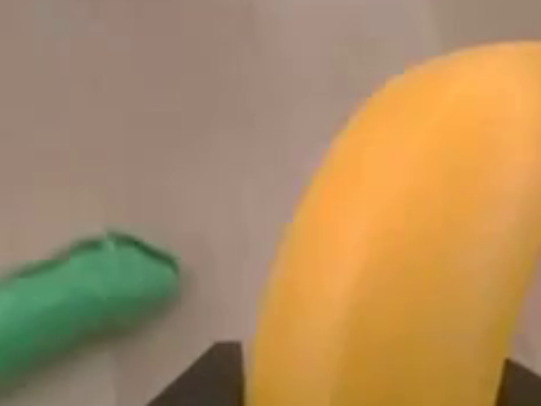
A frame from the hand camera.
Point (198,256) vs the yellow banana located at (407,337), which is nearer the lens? yellow banana located at (407,337)
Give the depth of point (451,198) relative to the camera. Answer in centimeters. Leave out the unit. 8.2
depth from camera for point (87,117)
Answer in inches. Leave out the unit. 12.1
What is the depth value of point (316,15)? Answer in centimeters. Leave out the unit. 31.9
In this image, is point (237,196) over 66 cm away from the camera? No
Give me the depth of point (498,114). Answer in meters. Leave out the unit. 0.084
